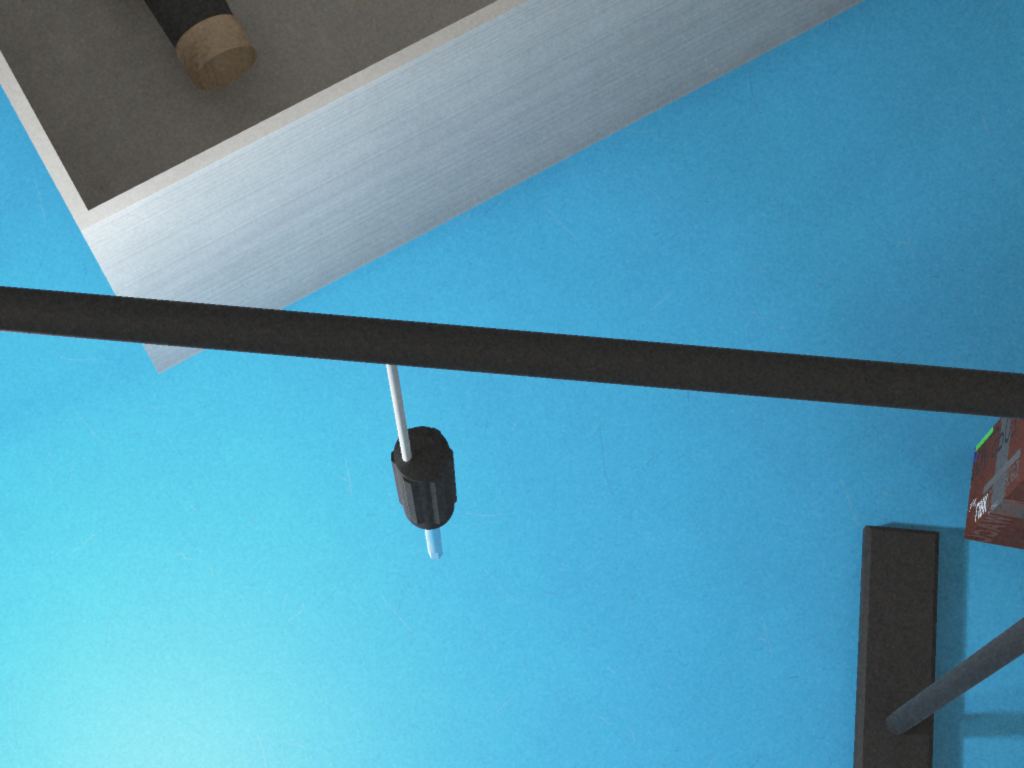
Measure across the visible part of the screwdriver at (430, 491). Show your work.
Physical size ≈ 1.4 cm
Endpoints: (399, 498), (455, 487)
Apparent size = √((455 − 399)² + (498 − 487)²) = 57 px
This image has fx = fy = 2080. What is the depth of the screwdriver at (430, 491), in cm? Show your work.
Depth = focal length × physical size / apparent size = 2080 × 1.4 / 57 = 51.1 cm
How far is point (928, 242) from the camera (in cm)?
89.5
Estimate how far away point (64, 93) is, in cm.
90.9
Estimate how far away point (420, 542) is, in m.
0.856
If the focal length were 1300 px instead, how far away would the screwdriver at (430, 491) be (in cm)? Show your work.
Depth = focal length × physical size / apparent size = 1300 × 1.4 / 57 = 31.9 cm
